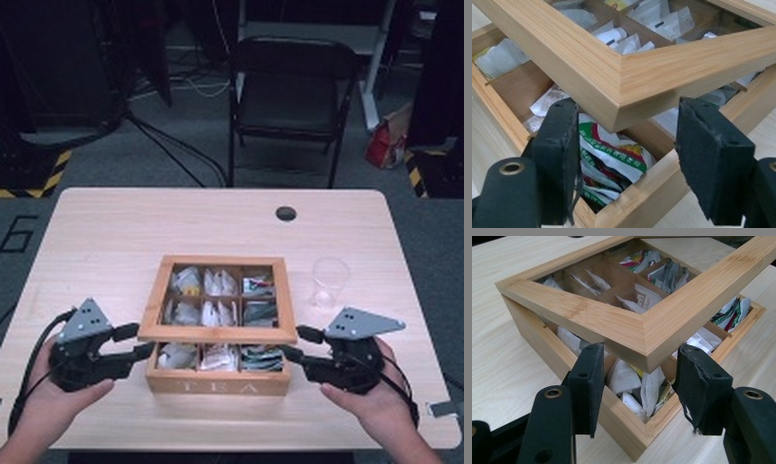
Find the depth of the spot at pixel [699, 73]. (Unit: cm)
12.0

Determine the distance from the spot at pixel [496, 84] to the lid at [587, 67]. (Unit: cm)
16.1

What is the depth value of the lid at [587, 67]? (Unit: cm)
9.7

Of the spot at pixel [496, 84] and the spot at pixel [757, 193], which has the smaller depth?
spot at pixel [757, 193]

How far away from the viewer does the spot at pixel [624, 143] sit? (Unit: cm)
19.9

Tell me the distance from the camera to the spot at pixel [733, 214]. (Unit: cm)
7.7

